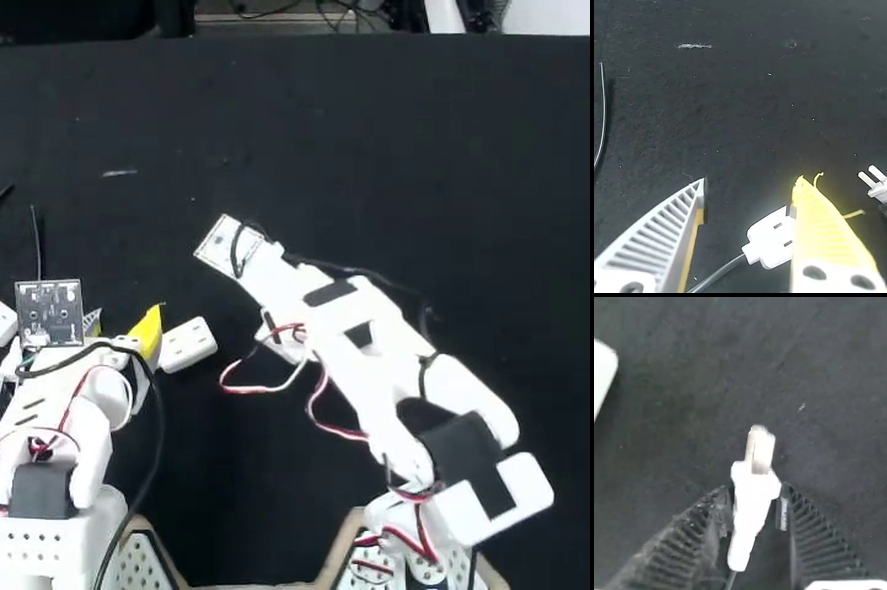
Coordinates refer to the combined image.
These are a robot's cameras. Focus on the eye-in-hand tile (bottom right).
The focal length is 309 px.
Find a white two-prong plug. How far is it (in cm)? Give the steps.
Pixel: (749, 502)
Endpoints: (753, 543), (757, 425)
Span in the image = √((757 − 753)² + (543 − 425)²) = 118 px
Real span ≈ 4.4 cm
Distance = focal length × real span ÷ span in the image = 309 × 4.4 ÷ 118 = 11.5 cm
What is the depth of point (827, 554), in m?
0.087
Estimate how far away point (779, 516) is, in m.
0.114
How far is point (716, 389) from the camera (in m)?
0.117
